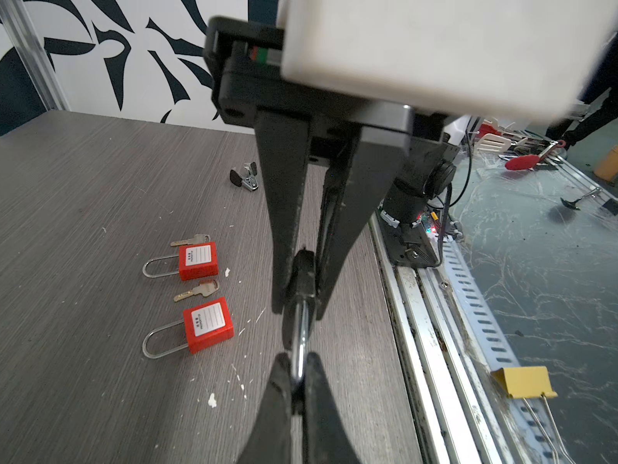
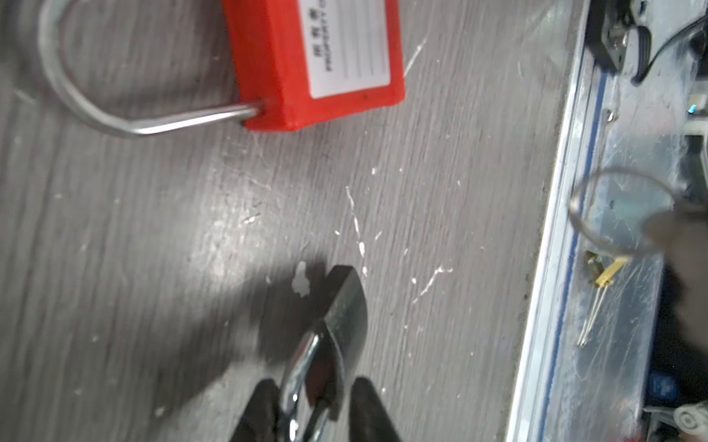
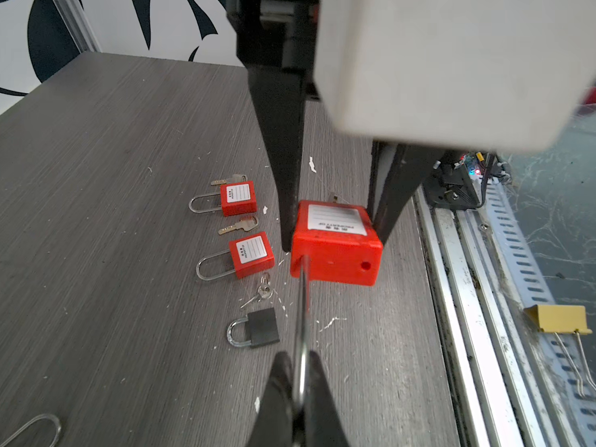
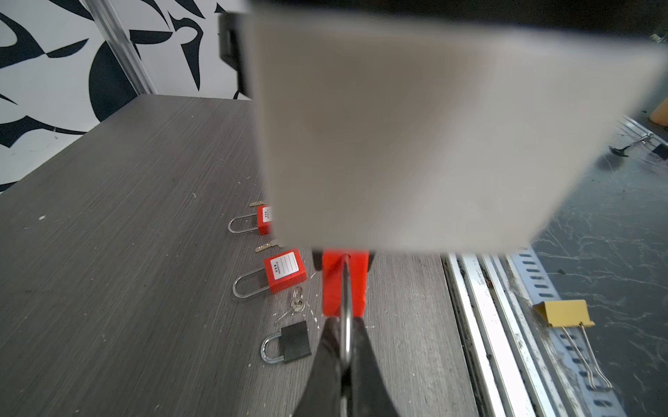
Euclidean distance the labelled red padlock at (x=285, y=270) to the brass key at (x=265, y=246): 6.3 cm
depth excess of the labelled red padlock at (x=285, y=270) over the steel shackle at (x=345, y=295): 20.1 cm
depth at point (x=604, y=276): 31.4 cm
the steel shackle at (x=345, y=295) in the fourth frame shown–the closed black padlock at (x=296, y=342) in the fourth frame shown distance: 19.8 cm
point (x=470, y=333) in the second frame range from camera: 21.3 cm
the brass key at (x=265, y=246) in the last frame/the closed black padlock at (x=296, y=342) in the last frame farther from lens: the brass key
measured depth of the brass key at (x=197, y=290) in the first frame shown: 31.4 cm
